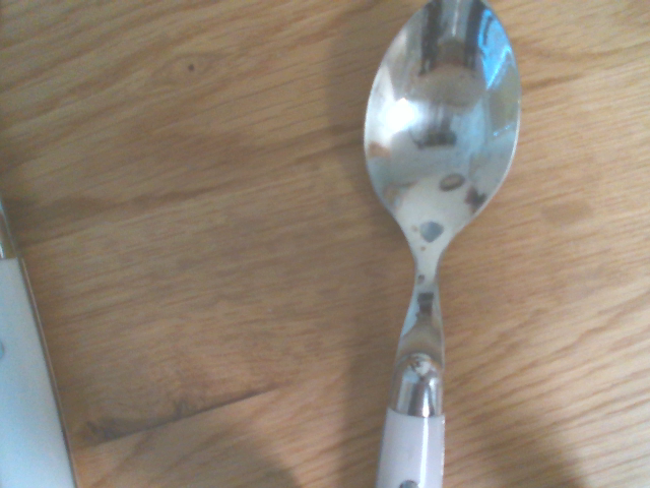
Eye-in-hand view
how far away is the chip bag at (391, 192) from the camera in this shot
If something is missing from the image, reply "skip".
skip
Give a pixel on a spoon, and its distance along the optical axis in mm. If something is missing from the image, reply "skip".
(442, 133), 142mm
